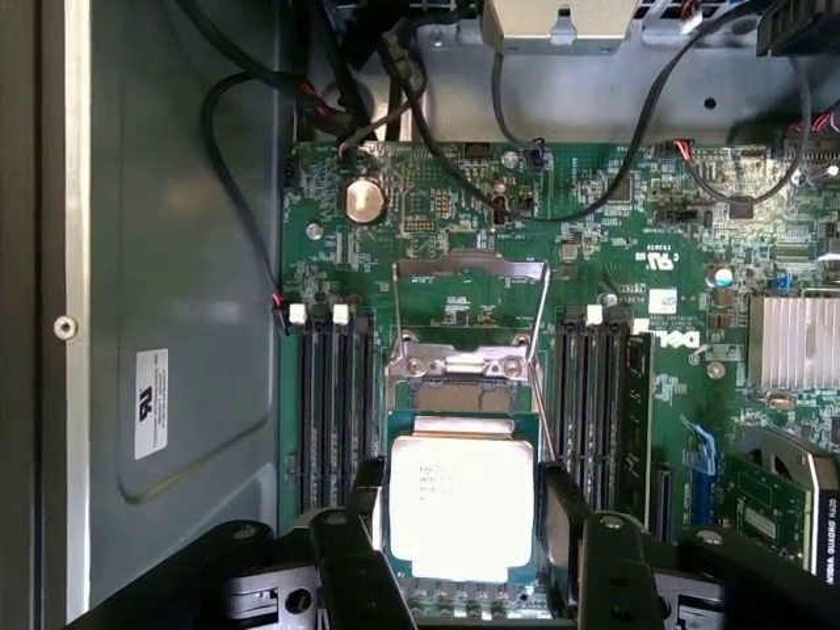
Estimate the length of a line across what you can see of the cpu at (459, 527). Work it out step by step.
True size ~ 3.8 cm
Edges: (458, 580), (463, 438)
Size in pixels = sqrt((463 - 458)**2 + (580 - 438)**2) = 142 px
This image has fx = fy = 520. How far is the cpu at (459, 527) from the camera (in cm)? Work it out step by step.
Distance = focal length * true size / size in pixels = 520 * 3.8 / 142 = 13.9 cm
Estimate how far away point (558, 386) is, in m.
0.246
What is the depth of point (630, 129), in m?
0.258
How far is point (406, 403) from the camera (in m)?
0.252
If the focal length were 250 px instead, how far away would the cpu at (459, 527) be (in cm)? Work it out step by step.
Distance = focal length * true size / size in pixels = 250 * 3.8 / 142 = 6.7 cm
